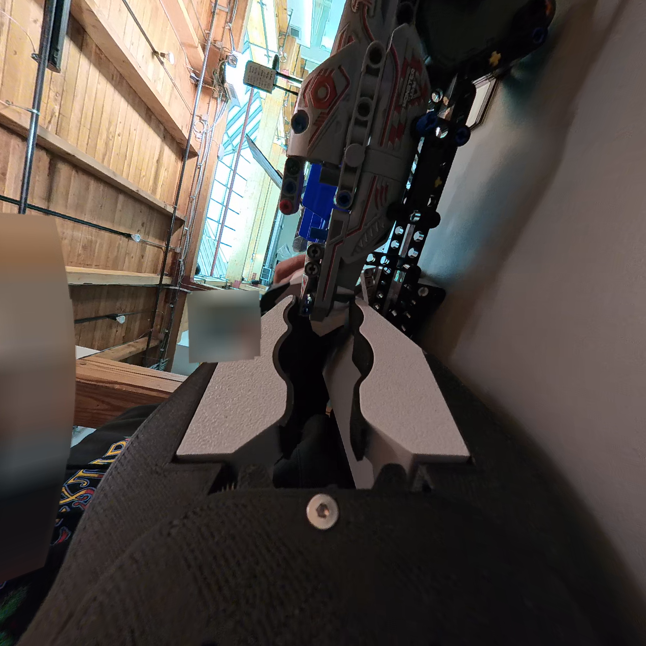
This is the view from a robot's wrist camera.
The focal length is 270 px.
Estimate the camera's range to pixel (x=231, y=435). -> Approx. 6.7cm
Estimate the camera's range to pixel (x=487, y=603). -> Approx. 4.0cm
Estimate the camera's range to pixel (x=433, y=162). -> Approx. 11.3cm
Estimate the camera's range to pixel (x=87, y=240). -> Approx. 342.4cm
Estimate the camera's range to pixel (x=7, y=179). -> Approx. 239.2cm
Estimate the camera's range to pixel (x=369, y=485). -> Approx. 16.4cm
